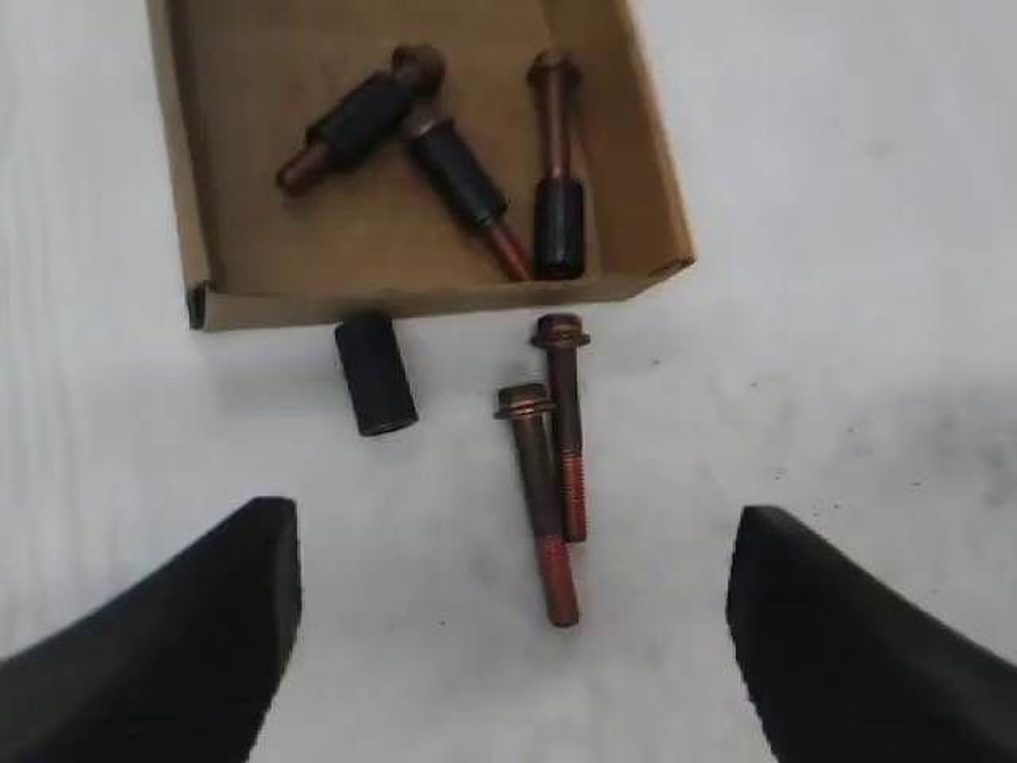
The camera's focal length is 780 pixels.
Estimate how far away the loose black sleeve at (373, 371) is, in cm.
23.4
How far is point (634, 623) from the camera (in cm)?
25.5
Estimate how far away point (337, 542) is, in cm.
22.8
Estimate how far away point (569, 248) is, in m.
0.27
